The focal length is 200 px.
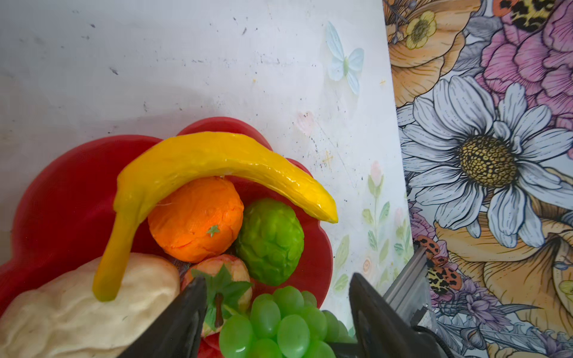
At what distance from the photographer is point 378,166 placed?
397 millimetres

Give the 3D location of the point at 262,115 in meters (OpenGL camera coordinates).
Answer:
(-0.020, 0.063, -0.237)

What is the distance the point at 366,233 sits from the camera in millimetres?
366

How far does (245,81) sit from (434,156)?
0.473m

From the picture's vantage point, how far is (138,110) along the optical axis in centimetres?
16.5

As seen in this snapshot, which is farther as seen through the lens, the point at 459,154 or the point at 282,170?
the point at 459,154

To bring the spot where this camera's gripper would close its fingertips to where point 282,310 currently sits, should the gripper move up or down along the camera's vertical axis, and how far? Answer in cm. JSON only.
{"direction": "down", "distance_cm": 3.1}

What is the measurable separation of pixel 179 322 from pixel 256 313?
59 millimetres

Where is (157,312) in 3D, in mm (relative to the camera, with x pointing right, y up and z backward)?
(-70, -76, -116)

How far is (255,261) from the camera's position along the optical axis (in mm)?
161

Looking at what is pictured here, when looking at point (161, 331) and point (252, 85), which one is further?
point (252, 85)

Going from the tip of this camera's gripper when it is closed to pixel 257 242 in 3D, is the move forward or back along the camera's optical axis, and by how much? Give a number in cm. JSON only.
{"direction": "forward", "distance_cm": 6.8}

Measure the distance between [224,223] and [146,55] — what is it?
0.147 metres

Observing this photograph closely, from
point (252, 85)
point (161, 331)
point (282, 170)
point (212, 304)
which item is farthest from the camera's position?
point (252, 85)

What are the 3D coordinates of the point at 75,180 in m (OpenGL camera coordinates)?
(-0.113, -0.005, -0.111)

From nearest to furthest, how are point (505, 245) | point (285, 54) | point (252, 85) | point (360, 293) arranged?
point (360, 293), point (252, 85), point (285, 54), point (505, 245)

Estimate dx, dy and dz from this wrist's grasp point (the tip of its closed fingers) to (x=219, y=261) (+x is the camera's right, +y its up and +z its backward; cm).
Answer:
(-4.2, -0.8, -4.9)

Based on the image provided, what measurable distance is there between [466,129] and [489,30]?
16.5 centimetres

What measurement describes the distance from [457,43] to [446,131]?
16.2cm

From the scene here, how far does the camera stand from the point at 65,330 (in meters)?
0.094

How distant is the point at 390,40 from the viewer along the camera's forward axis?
48.0 centimetres

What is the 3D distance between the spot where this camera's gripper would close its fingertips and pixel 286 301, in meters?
0.046

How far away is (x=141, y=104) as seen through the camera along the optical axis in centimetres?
16.7

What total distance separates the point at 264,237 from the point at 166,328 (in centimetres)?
10.1

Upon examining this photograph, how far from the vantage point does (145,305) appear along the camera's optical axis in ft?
0.368

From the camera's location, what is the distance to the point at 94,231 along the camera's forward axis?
127mm

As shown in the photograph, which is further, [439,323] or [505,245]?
[439,323]
